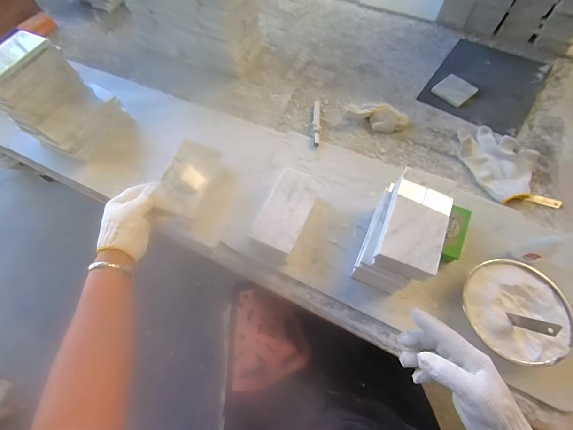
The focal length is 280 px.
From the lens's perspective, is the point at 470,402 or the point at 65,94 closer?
the point at 470,402

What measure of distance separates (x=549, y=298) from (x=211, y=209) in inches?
23.01

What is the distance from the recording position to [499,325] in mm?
416

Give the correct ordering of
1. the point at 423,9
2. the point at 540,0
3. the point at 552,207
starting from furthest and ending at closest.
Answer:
the point at 423,9
the point at 540,0
the point at 552,207

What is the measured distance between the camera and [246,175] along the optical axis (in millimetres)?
583

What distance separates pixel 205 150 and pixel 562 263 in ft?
2.22

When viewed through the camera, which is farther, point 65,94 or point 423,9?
point 423,9

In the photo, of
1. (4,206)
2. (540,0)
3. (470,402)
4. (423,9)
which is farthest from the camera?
(4,206)

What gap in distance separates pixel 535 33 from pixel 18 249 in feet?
7.68

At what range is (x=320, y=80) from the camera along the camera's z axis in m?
0.73

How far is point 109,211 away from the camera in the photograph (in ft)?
1.34

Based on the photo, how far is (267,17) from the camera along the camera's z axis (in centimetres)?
85.0

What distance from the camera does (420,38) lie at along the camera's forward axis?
76.5 cm

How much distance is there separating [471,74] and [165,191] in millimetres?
768

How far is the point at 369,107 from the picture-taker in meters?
0.64

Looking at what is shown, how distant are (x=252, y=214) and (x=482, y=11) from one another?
0.76 meters

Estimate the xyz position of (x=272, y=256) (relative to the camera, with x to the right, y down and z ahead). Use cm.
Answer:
(-2.5, 7.6, 50.5)

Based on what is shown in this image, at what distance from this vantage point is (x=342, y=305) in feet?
1.58

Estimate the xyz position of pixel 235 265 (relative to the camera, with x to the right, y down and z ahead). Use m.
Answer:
(-0.099, 0.098, 0.536)

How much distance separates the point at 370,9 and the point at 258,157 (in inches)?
24.17

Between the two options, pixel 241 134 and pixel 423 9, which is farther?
pixel 423 9

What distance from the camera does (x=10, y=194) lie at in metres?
1.55

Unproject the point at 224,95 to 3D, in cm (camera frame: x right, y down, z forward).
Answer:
(-15.9, -30.7, 71.5)
